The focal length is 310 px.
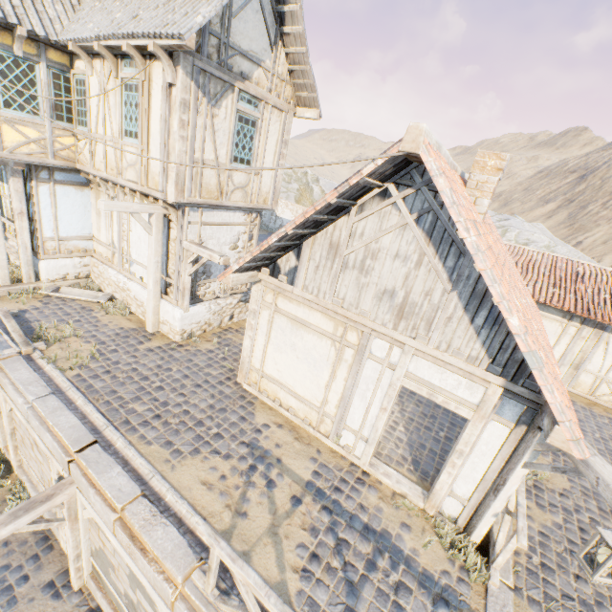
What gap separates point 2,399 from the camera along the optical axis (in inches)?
273

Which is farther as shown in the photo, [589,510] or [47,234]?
[47,234]

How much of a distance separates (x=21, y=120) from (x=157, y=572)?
10732 mm

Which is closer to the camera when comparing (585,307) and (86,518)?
(86,518)

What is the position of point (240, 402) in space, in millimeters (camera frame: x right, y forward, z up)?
(-1578, 7371, -2315)

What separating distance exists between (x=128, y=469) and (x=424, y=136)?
679cm

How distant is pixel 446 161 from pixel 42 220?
37.8 ft

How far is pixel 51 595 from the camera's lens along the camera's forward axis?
6.03 meters

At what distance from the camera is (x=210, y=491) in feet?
17.2

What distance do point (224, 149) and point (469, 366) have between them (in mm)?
7602

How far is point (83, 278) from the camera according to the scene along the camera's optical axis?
1098cm

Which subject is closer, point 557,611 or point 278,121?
point 557,611

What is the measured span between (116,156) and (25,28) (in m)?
3.09

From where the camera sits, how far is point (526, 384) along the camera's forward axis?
436 cm

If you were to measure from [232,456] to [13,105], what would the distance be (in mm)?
10179

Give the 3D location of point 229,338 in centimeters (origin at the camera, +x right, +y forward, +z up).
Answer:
(-246, 989, -107)

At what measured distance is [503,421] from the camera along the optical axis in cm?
474

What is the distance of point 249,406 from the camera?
287 inches

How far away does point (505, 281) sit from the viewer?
14.3 ft

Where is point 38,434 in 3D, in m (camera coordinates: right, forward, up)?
(-5.11, 5.86, -2.46)

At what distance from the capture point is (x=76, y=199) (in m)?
10.1

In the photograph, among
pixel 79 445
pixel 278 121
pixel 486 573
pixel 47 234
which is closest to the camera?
pixel 486 573

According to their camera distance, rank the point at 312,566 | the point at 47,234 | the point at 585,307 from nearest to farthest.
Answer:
1. the point at 312,566
2. the point at 47,234
3. the point at 585,307
